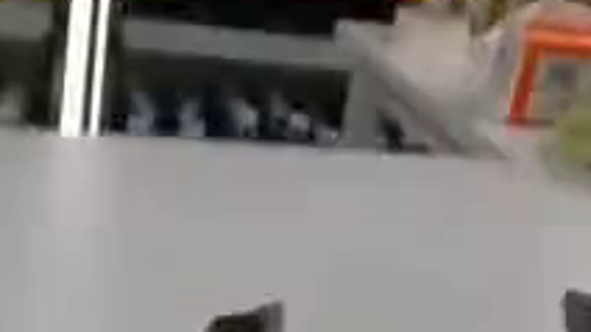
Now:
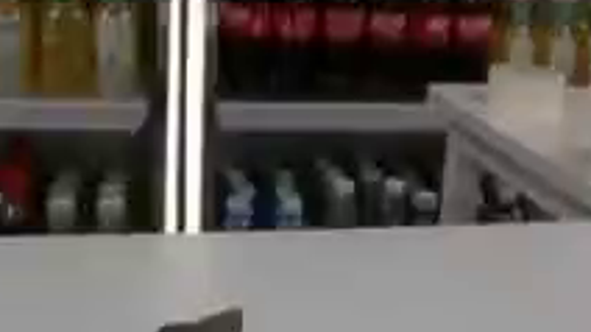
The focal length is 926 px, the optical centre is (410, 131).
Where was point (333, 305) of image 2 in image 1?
[180, 208]
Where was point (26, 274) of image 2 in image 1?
out of view
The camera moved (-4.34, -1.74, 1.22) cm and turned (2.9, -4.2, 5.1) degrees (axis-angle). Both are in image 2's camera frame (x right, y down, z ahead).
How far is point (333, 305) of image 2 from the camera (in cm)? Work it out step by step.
Same point in image 1: (180, 208)
Lens distortion: small
With the camera's turn undone = (180, 208) rotated by (-2.9, 4.2, -5.1) degrees = (259, 271)
Parallax in x = 259 - 333 = -74 px
Pixels from centre = 259 - 410 = -151 px
Depth = (focal length * move right - pixels from centre * move ahead) / parallax = (926 * (-4.34) - (-151) * 1.22) / (-74) = (-4018.84 - (-184.22)) / (-74) = -3834.62 / (-74) = 51.8 cm
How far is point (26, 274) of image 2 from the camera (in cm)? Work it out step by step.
Same point in image 1: out of view, so can't triangulate
Estimated depth ≈ 52.0 cm
